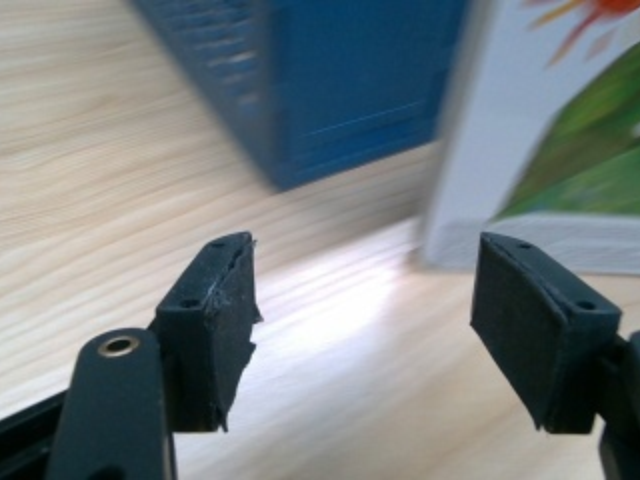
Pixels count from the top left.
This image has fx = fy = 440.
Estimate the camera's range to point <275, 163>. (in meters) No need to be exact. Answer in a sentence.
From where the picture was taken, point <275, 163> is about 0.18 m away.
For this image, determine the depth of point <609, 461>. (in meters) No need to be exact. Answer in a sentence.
From the viewpoint of this photo, point <609, 461> is 0.06 m away.
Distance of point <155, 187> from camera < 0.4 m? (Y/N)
Y
